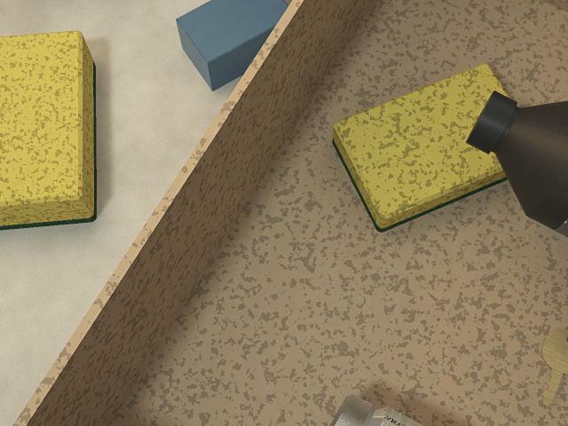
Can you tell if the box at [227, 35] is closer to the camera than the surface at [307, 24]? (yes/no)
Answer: No.
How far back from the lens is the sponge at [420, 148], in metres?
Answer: 0.48 m.
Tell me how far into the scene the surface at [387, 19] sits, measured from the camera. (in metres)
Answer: 0.54 m.
